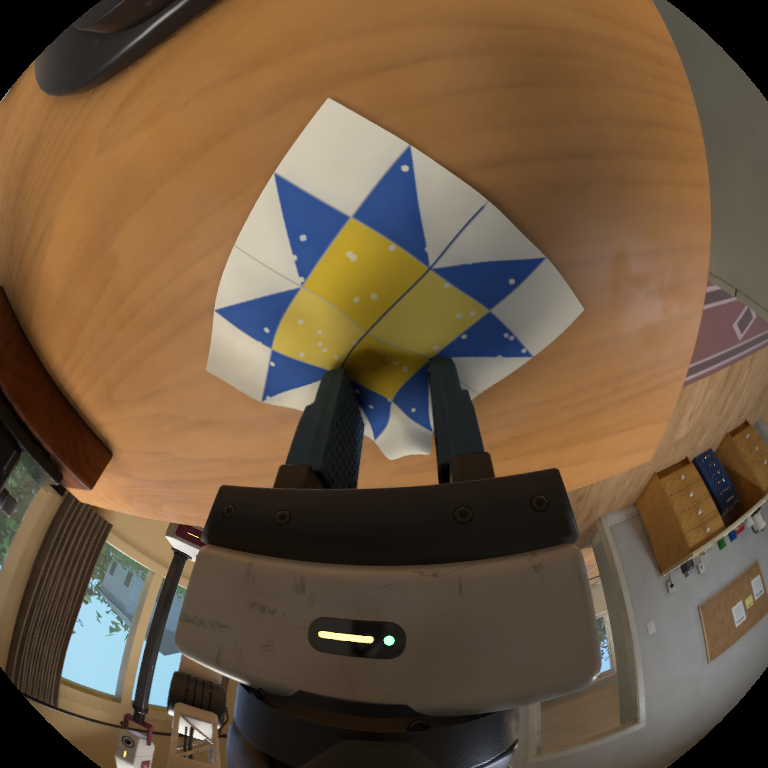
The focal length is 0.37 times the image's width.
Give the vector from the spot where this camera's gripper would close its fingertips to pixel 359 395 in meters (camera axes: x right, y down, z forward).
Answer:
(-0.016, 0.000, 0.002)

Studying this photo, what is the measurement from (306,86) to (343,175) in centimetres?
3.8

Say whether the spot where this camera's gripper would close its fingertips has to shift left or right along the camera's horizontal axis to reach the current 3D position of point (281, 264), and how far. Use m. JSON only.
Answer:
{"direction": "left", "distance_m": 0.042}

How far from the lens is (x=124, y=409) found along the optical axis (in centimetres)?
16.0

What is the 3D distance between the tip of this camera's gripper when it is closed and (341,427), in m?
0.034

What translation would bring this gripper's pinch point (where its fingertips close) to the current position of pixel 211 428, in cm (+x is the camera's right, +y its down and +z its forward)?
(-11.5, 2.3, 2.9)

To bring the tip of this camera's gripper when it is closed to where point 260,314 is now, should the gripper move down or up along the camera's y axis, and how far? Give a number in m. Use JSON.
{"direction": "up", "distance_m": 0.033}

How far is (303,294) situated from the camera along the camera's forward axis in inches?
4.06

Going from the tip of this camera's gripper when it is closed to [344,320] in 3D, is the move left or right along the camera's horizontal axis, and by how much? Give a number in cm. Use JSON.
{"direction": "left", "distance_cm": 1.9}

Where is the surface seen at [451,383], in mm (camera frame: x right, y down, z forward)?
(24, 0, 101)

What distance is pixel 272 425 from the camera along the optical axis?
153 mm

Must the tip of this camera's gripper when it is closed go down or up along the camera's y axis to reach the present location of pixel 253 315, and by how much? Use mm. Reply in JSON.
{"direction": "up", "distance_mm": 33}

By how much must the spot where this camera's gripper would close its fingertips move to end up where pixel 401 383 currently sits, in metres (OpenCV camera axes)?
(0.004, -0.005, -0.004)

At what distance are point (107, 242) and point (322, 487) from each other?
0.160 m

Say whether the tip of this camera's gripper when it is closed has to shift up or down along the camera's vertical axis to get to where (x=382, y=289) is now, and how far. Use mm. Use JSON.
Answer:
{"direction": "up", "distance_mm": 38}

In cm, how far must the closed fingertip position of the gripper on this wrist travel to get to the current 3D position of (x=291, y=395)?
4.9

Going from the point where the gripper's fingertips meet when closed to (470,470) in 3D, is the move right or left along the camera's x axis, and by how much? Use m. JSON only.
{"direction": "right", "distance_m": 0.019}

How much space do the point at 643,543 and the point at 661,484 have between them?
2.085 feet

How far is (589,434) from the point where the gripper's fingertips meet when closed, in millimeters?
128

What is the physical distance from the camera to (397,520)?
5.9 centimetres
